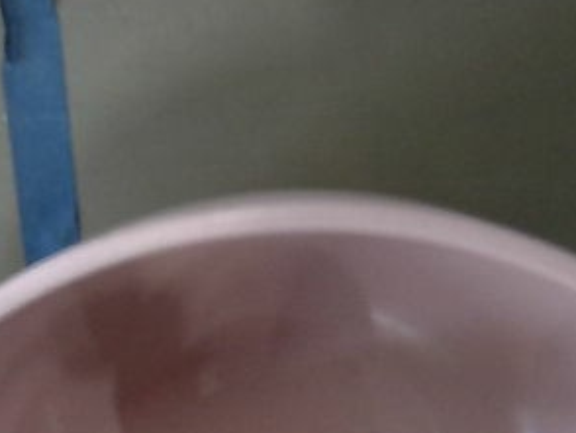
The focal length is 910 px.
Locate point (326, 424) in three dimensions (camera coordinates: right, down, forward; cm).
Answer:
(0.7, 3.8, 16.3)

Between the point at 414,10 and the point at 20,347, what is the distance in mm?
81

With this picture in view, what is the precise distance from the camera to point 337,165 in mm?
154

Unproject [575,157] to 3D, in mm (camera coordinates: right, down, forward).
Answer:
(48, -10, 155)

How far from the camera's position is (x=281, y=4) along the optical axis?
5.79 inches

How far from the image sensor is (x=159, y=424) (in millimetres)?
162

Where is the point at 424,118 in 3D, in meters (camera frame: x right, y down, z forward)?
(0.023, -0.016, 0.153)

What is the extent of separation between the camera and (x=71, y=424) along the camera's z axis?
156 mm

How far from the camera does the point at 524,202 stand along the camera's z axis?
0.157 m

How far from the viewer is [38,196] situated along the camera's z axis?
154 mm

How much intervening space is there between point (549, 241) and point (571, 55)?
3.2 centimetres

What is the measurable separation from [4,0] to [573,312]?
9.9cm

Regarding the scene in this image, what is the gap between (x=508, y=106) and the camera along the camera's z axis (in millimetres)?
153

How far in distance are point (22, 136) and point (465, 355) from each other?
0.083 metres

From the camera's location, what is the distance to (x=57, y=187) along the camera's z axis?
15.4 cm

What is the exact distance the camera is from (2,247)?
15.7 centimetres

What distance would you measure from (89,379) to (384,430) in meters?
0.054
